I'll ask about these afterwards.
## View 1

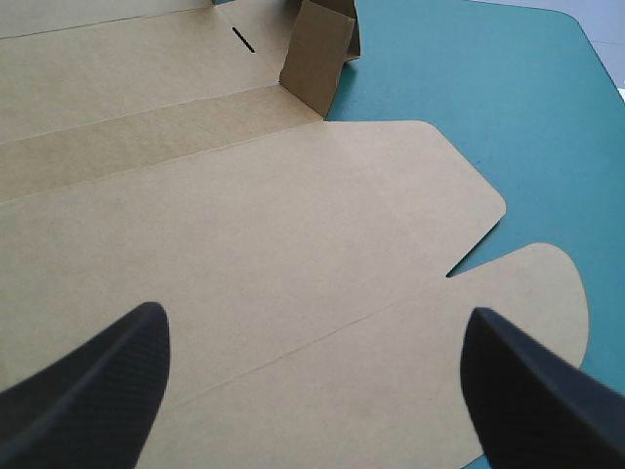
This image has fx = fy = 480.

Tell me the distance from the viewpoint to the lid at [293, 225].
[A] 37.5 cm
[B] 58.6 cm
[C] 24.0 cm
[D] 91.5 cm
[A] 37.5 cm

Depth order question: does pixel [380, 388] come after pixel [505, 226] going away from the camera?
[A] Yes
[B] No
[B] No

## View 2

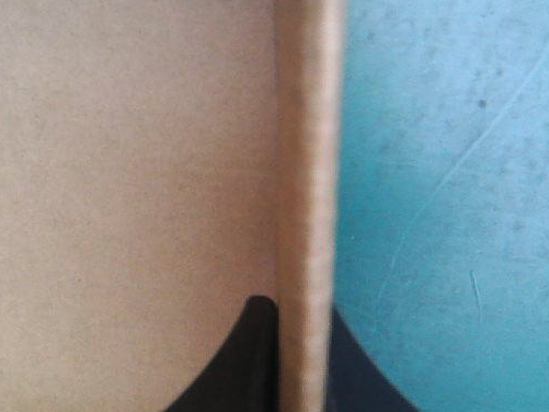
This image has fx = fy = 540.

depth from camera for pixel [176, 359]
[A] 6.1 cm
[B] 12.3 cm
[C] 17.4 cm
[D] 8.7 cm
[C] 17.4 cm

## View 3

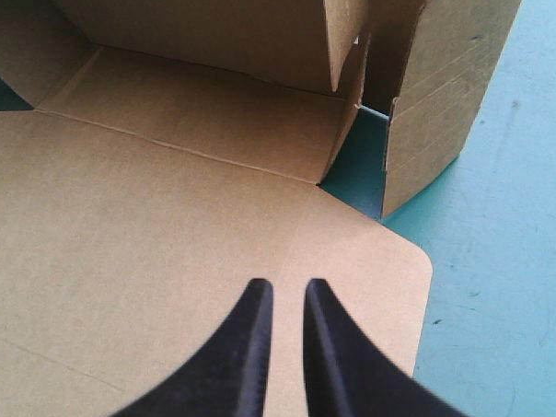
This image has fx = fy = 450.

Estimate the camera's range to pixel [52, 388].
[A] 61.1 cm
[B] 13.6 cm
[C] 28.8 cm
[C] 28.8 cm

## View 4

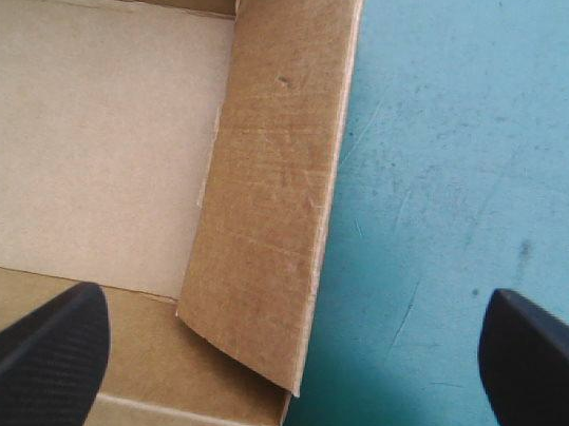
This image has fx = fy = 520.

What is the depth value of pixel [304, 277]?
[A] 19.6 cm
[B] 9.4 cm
[A] 19.6 cm

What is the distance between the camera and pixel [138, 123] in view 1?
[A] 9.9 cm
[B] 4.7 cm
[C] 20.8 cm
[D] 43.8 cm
[D] 43.8 cm

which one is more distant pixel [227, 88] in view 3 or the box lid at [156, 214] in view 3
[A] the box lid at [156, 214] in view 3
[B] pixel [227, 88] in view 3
[B] pixel [227, 88] in view 3

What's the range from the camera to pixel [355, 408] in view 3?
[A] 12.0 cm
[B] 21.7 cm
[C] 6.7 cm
[C] 6.7 cm

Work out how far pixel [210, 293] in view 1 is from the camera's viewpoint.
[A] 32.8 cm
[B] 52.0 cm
[A] 32.8 cm

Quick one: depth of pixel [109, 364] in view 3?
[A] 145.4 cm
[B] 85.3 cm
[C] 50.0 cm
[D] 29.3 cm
[D] 29.3 cm

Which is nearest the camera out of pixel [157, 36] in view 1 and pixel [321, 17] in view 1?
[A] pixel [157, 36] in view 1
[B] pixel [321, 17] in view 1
[B] pixel [321, 17] in view 1

